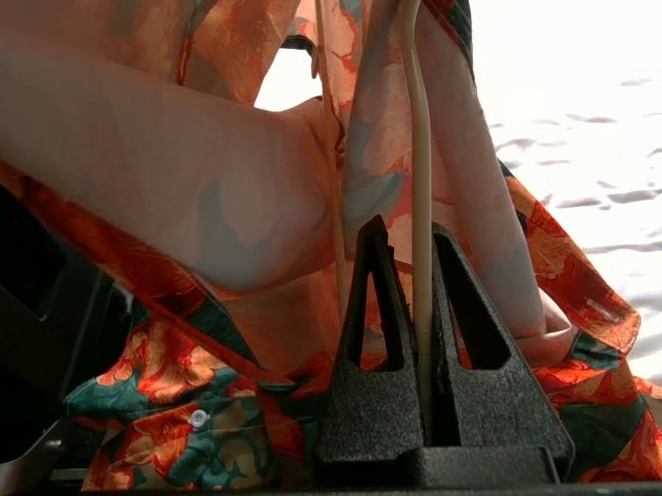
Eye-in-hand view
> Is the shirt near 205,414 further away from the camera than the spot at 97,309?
No
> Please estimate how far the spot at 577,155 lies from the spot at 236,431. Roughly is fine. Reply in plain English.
Looks like 45 centimeters.
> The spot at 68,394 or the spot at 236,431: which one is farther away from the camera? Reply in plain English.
That would be the spot at 68,394.
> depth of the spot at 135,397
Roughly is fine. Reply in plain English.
The camera is 36 centimeters from the spot at 135,397.
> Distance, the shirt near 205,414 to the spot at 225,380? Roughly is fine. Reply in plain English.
Close to 3 centimeters.
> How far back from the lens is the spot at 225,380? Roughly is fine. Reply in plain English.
It's roughly 36 centimeters from the lens.
